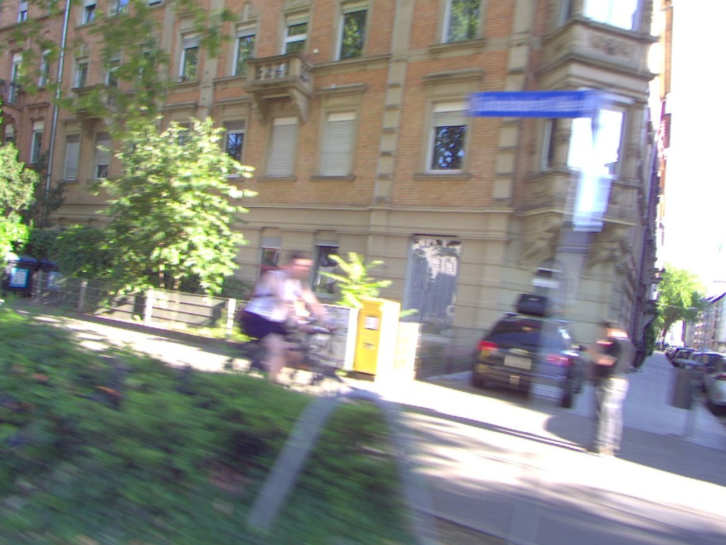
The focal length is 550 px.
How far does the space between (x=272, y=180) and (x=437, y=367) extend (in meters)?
9.90

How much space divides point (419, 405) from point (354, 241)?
9892mm

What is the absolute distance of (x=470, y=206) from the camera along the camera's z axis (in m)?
15.2

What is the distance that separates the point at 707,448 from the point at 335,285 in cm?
1094

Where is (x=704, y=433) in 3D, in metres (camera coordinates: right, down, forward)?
(5.61, 2.57, 9.43)

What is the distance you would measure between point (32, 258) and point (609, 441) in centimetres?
1870

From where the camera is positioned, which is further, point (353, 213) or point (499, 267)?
point (353, 213)

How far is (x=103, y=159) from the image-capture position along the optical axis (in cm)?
2337

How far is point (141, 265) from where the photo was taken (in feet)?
46.2

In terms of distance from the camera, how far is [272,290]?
5348 millimetres

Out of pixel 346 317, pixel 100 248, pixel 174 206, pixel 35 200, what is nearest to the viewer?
pixel 346 317

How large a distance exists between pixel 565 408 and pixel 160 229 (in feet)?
29.3

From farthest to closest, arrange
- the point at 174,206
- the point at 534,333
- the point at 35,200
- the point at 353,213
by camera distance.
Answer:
the point at 35,200
the point at 353,213
the point at 174,206
the point at 534,333

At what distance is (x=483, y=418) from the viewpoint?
7337 mm

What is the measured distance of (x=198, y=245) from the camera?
1256cm

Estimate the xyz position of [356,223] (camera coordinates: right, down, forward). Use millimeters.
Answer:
(-216, -1428, 17024)

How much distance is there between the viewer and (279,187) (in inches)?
731

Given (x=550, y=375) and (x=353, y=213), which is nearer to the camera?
(x=550, y=375)

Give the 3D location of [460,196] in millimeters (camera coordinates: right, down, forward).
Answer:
(2660, -1992, 15493)

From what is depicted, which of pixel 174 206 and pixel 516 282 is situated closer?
pixel 174 206

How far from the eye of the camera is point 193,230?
475 inches

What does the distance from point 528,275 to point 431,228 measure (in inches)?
113

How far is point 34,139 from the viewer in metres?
26.2
